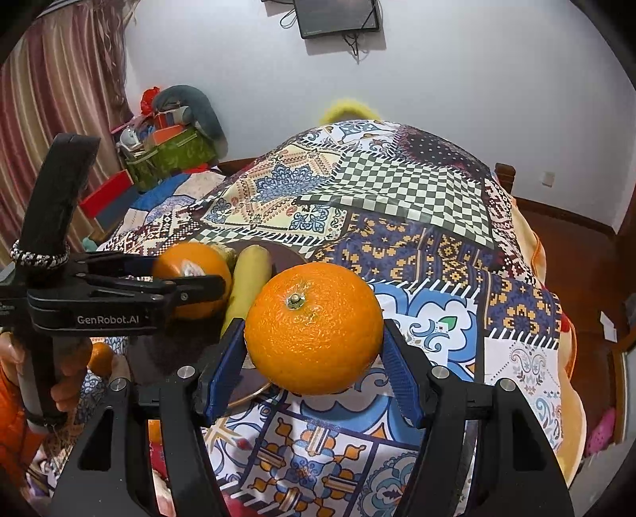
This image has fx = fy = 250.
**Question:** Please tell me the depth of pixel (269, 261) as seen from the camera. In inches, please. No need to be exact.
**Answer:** That's 9 in.

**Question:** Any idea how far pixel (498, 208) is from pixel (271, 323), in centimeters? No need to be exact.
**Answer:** Straight line: 41 cm.

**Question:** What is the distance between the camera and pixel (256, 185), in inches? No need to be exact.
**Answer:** Approximately 17 in.

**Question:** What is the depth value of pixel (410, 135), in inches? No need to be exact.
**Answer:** Somewhere near 17 in.

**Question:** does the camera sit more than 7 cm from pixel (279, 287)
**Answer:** Yes

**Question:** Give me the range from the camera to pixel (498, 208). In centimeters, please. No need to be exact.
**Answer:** It's about 32 cm away.

